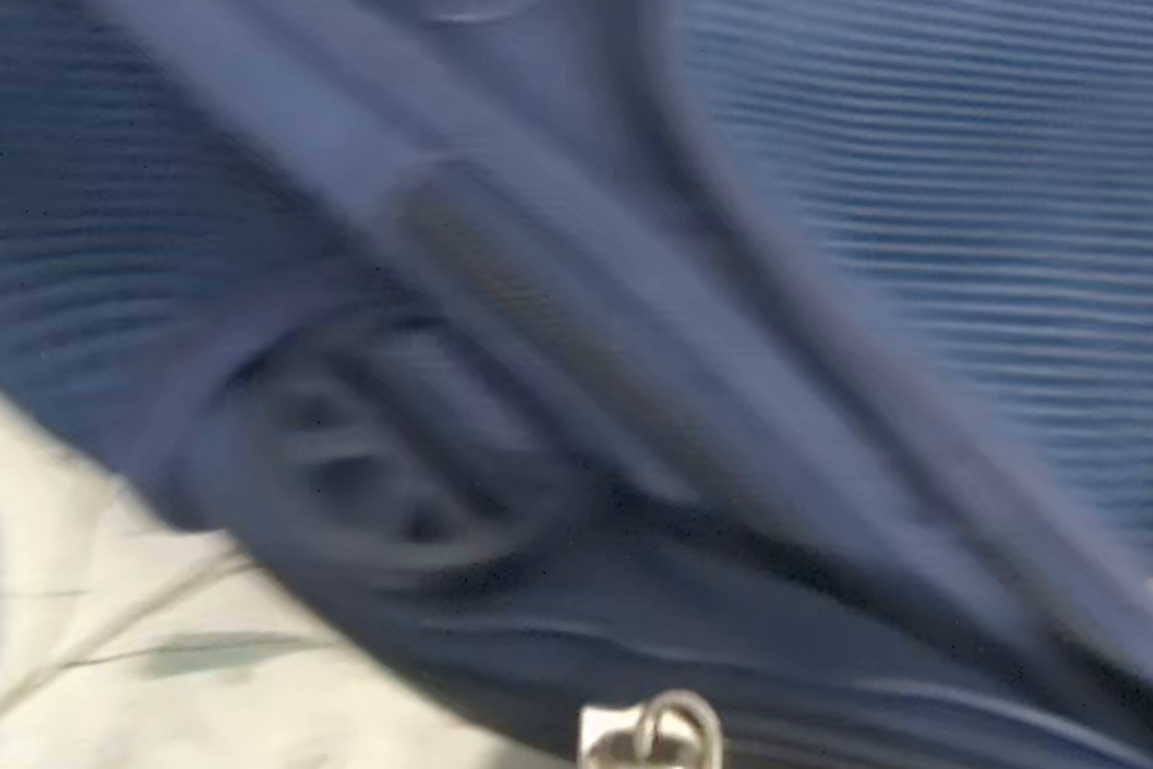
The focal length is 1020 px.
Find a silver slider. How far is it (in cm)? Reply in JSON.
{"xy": [649, 750], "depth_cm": 8.7}
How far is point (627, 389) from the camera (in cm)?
11.7
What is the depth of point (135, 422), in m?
0.113
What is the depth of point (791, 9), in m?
0.122
